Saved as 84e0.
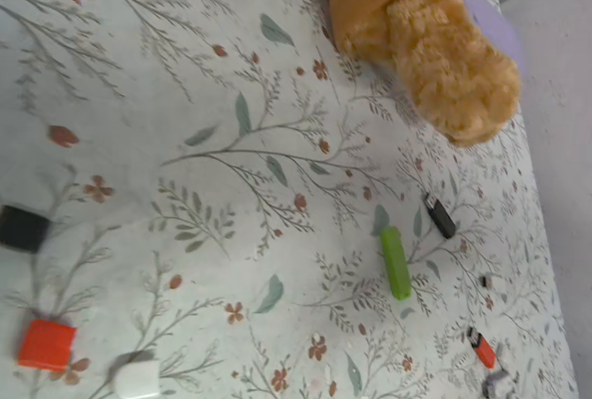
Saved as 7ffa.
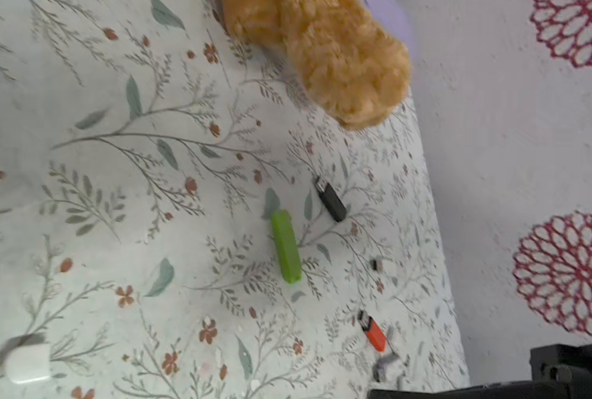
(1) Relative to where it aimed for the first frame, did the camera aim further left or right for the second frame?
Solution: Right.
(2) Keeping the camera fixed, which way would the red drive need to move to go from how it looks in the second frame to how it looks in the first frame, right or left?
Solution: Right.
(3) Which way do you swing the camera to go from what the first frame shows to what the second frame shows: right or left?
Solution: Right.
